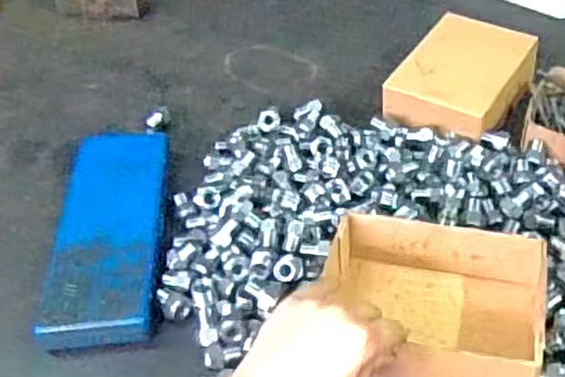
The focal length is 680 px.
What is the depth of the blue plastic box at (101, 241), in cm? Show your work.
Endpoints: (115, 134), (90, 347)
Physical size ≈ 19.4 cm
Size in pixels = √((115 − 90)² + (347 − 134)²) = 214 px
Depth = focal length × physical size ÷ size in pixels = 680 × 19.4 ÷ 214 = 61.6 cm
